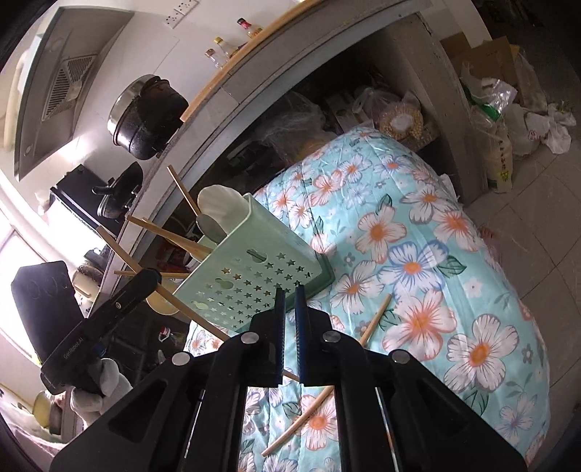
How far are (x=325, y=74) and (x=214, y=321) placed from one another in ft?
3.069

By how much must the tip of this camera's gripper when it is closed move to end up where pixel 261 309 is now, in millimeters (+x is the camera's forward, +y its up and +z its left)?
(174, -61, 39)

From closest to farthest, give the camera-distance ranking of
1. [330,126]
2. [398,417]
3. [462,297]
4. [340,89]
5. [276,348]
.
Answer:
[398,417] → [276,348] → [462,297] → [330,126] → [340,89]

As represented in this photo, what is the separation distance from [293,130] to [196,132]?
0.265 metres

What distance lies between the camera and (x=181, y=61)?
0.683 m

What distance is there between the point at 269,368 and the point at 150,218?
65.7 cm

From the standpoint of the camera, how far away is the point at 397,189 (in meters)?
0.267

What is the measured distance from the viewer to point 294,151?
0.683m

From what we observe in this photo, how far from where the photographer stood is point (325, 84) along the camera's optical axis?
0.750 metres

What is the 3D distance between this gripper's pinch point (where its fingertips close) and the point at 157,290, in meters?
0.106

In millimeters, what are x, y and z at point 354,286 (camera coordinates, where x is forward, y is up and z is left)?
(246, -54, -77)

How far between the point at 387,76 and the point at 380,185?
0.542m

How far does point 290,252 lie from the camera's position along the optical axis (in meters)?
0.247

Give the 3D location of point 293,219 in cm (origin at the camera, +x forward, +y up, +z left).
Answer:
(40.1, 3.7, -1.0)

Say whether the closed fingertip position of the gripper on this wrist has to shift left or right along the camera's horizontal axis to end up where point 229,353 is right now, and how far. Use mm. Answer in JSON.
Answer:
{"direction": "left", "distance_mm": 22}

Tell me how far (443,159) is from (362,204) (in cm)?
53.3

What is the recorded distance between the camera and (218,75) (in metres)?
0.350

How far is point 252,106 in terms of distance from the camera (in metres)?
0.426

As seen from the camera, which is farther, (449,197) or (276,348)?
(449,197)

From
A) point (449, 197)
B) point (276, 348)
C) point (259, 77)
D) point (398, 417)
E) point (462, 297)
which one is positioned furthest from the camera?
point (259, 77)

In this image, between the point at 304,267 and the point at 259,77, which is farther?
the point at 259,77

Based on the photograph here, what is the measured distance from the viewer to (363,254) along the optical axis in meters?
0.262

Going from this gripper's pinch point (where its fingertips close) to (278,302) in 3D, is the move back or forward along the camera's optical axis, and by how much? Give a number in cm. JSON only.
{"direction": "back", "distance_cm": 1.9}

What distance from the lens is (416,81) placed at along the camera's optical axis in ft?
1.298

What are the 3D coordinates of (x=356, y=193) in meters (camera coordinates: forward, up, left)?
(0.318, 0.069, -0.102)

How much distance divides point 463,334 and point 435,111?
0.571m

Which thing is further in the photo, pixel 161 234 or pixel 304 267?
pixel 304 267
